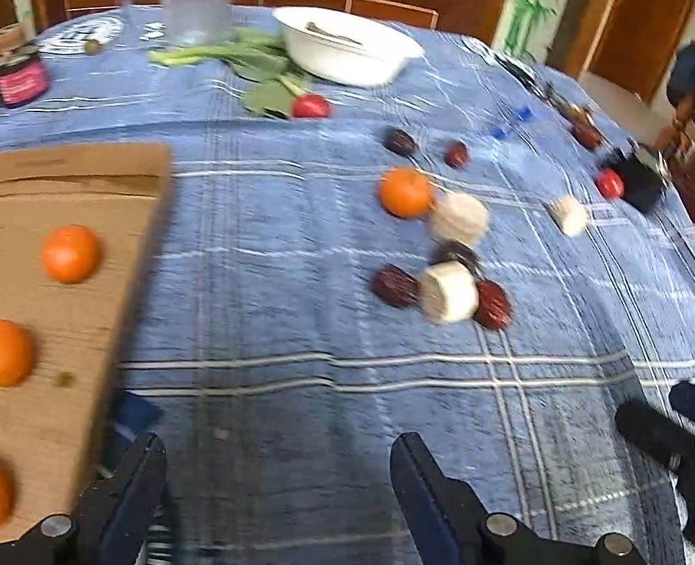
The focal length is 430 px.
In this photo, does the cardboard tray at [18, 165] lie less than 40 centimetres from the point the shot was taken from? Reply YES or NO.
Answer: YES
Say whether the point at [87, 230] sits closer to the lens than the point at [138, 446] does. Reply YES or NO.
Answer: NO
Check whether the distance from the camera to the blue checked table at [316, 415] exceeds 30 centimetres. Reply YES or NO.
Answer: NO
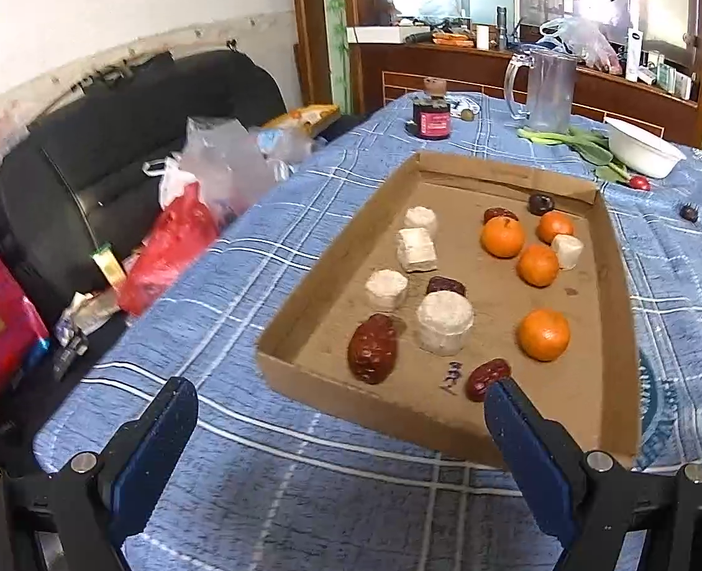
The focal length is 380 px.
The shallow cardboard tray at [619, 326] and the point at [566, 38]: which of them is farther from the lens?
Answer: The point at [566, 38] is more distant.
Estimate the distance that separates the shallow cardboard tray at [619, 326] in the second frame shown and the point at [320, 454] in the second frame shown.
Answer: Approximately 20.0 centimetres.
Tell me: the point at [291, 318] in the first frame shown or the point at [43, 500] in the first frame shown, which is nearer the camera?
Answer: The point at [43, 500] in the first frame shown is closer to the camera.
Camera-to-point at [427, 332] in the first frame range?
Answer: Depth: 22.7 centimetres.
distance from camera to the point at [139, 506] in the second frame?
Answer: Looks like 6.3 centimetres.
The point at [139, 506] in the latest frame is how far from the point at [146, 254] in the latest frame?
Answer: Roughly 69.8 centimetres in a straight line.
